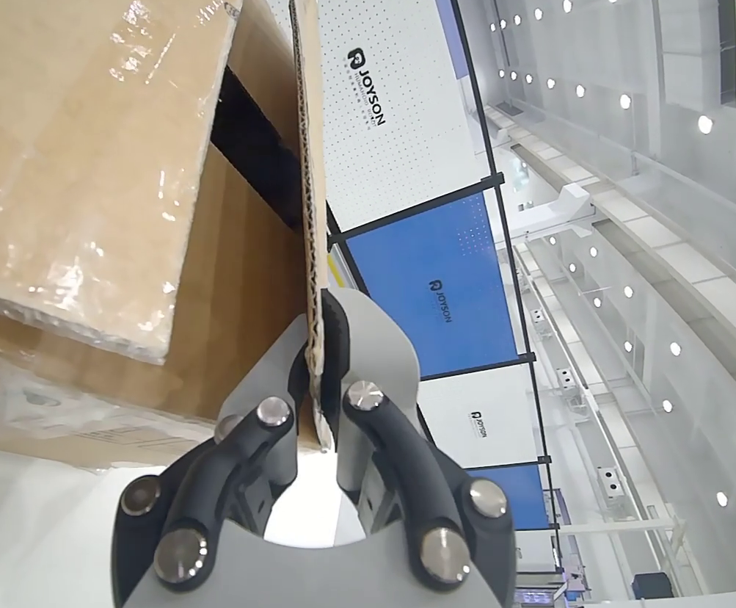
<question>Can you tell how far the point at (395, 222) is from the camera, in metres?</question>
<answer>That's 2.503 metres.</answer>
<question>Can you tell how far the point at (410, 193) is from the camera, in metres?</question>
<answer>That's 2.374 metres.</answer>
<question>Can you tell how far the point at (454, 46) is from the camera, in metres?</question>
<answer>That's 1.873 metres.</answer>
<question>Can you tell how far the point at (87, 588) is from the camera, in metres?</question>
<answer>That's 0.190 metres.</answer>
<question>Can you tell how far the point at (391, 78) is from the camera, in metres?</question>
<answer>That's 1.978 metres.</answer>
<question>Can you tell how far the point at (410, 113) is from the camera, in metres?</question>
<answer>That's 2.082 metres.</answer>
